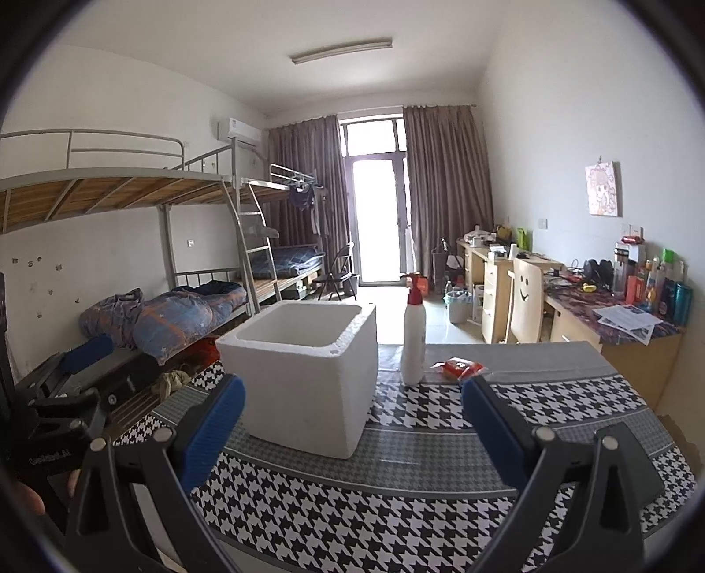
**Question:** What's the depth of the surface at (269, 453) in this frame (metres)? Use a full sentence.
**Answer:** The camera is separated from the surface at (269, 453) by 0.3 m.

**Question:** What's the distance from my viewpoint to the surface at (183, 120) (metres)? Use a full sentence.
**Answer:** The distance from the camera to the surface at (183, 120) comes out to 2.1 m.

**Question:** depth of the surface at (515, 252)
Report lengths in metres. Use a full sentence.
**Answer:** The distance from the camera to the surface at (515, 252) comes out to 1.7 m.

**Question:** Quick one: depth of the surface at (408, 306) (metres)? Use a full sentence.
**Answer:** The distance from the camera to the surface at (408, 306) comes out to 0.4 m.

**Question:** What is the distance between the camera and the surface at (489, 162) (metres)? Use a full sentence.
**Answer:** The z-distance from the camera to the surface at (489, 162) is 3.0 m.

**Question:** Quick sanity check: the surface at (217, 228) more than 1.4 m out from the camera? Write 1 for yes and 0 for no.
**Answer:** 1

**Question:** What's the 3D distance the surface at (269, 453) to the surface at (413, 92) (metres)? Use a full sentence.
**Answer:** Measured in 3D, the distance from the surface at (269, 453) to the surface at (413, 92) is 4.3 m.

